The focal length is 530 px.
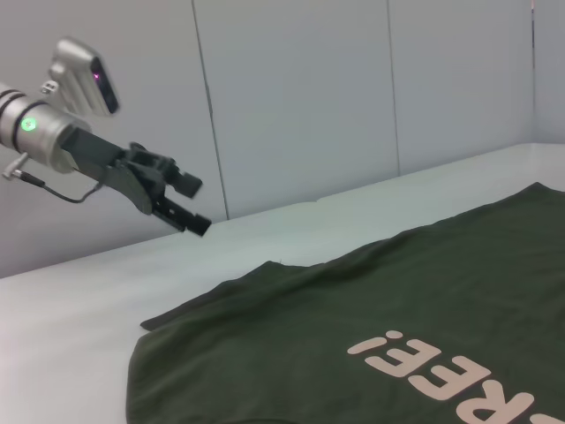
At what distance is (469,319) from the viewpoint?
1.494ft

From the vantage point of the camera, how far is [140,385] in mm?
419

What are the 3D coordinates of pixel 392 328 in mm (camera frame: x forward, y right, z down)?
(459, 90, 97)

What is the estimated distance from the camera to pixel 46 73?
0.788m

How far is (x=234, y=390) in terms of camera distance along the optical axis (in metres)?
0.394

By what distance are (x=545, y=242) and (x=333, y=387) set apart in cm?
35.6

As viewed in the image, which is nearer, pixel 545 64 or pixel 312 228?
pixel 312 228

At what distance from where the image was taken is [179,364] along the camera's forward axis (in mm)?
441

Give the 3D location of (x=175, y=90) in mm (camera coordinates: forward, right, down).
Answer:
(877, -183, -202)

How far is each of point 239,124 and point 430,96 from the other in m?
0.431

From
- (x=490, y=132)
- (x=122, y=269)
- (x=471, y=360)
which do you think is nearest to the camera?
(x=471, y=360)

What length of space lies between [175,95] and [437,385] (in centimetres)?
66.1

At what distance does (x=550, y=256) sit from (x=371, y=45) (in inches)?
23.81

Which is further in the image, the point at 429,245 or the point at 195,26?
the point at 195,26

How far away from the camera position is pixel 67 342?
1.736 ft

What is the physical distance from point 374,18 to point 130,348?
2.584 ft

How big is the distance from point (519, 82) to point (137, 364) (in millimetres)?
1098

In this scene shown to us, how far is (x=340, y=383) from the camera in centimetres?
38.7

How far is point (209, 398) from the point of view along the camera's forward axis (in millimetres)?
387

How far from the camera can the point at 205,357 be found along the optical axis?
44.8 cm

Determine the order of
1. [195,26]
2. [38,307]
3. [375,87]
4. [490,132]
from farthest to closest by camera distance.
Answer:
1. [490,132]
2. [375,87]
3. [195,26]
4. [38,307]

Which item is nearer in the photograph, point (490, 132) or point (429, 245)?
point (429, 245)

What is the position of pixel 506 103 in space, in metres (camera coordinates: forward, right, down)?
(1.217, 0.493, -0.249)
